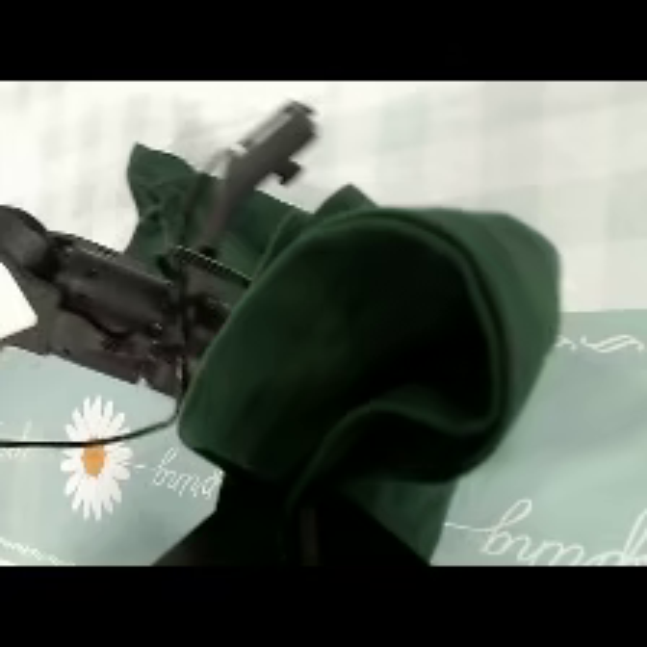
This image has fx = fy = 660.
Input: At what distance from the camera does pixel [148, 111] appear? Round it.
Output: 65 centimeters
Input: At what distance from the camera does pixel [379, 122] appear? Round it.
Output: 48 centimeters
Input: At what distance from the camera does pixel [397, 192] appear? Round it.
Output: 47 centimeters
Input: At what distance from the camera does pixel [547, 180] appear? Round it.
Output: 40 centimeters
